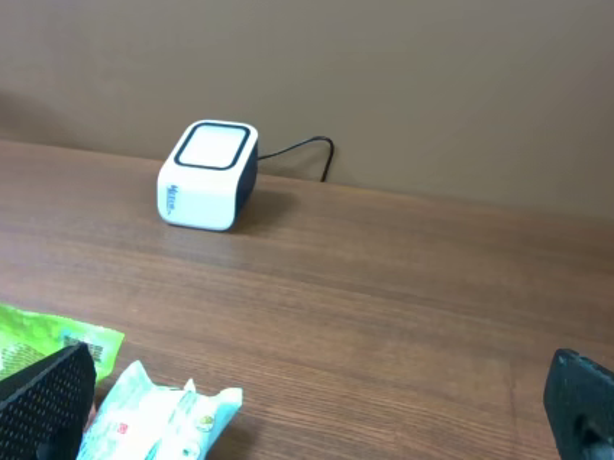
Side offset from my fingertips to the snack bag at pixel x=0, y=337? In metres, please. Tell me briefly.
Close to 0.213 metres to the left.

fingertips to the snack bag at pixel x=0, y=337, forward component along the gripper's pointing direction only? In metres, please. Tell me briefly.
About 0.169 metres along the axis.

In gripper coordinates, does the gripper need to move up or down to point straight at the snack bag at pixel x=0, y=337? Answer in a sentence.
Go down.

